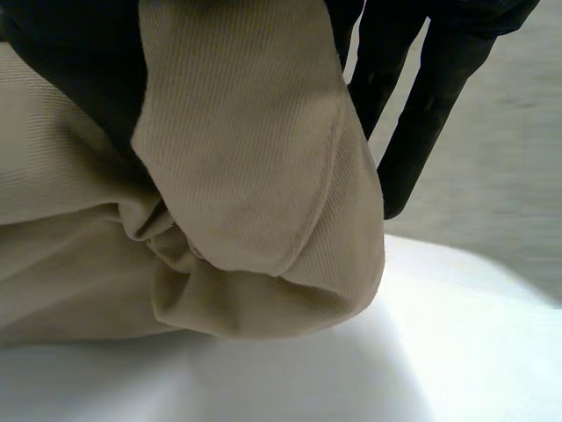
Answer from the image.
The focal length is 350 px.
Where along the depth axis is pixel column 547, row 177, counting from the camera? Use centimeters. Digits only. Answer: 47.0
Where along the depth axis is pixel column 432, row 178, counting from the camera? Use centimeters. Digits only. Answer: 48.4
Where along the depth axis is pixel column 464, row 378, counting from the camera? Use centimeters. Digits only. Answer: 18.6
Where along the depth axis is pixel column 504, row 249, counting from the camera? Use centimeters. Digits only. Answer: 49.6
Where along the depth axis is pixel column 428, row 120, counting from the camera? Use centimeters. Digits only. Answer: 11.4
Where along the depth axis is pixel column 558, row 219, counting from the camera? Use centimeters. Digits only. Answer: 48.1
